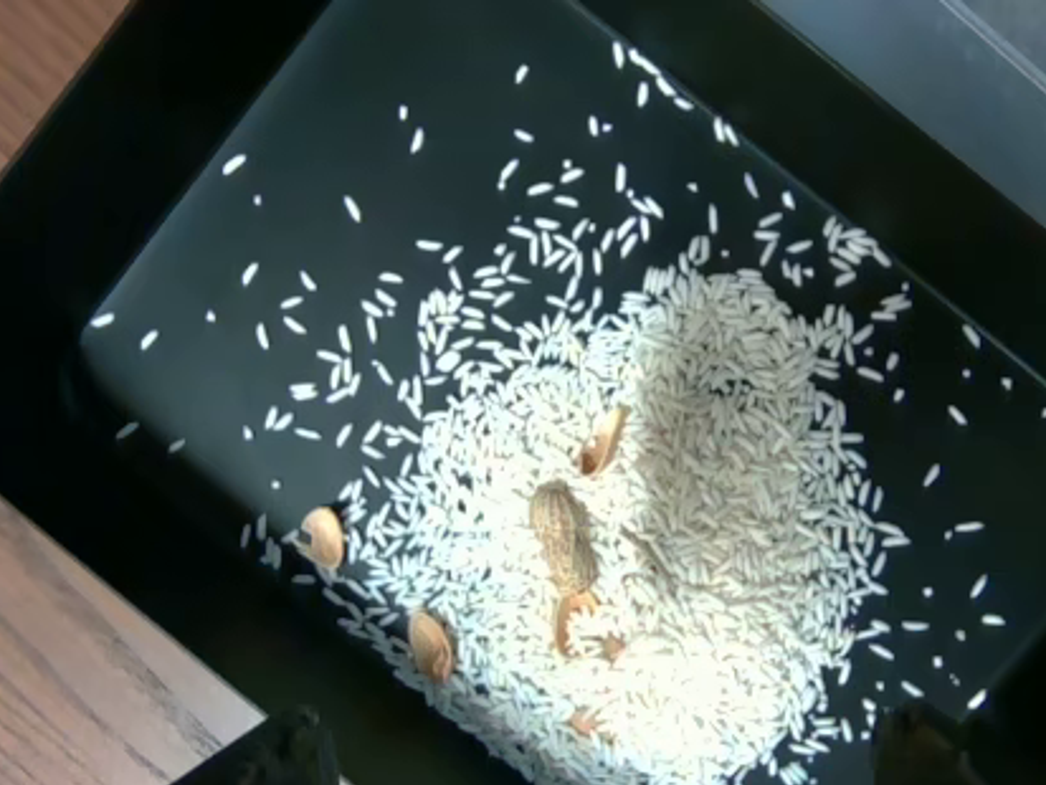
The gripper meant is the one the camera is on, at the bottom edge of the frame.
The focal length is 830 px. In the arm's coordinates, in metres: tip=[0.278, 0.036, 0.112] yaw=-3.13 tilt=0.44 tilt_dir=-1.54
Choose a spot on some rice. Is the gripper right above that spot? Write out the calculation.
Rice: pixel (667, 510)
Where the gripper would land: (595, 583)
Gap right in the image ≈ 0.018 m
Gap up in the image ≈ 0.019 m
Image right, in the arm's axes = (cos(yaw), sin(yaw)) = (cos(-3.13), sin(-3.13)) = (-1.000, -0.012)
Image up, in the arm's axes = (-sin(yaw), cos(yaw)) = (0.012, -1.000)
Move = gap right × image right + gap up × image up = 0.018 × (-1.000, -0.012) + 0.019 × (0.012, -1.000) = (-0.018, -0.019) m
Goal = tip + move = (0.278, 0.036) + (-0.018, -0.019) = (0.260, 0.017) m
Length of the move = √((-0.018)² + (-0.019)²) = 0.026 m
Lined up (within 0.02 m)? 0.026 ≥ 0.02, so no
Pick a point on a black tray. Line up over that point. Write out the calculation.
Black tray: pixel (11, 332)
Where the gripper would land: (595, 583)
Gap right in the image ≈ -0.145 m
Gap up in the image ≈ 0.062 m
Image right, in the arm's axes = (cos(yaw), sin(yaw)) = (cos(-3.13), sin(-3.13)) = (-1.000, -0.012)
Image up, in the arm's axes = (-sin(yaw), cos(yaw)) = (0.012, -1.000)
Move = gap right × image right + gap up × image up = -0.145 × (-1.000, -0.012) + 0.062 × (0.012, -1.000) = (0.146, -0.060) m
Goal = tip + move = (0.278, 0.036) + (0.146, -0.060) = (0.424, -0.024) m
Length of the move = √(0.146² + (-0.060)²) = 0.158 m
Already lined up (within 0.02 m)? 0.158 ≥ 0.02, so no
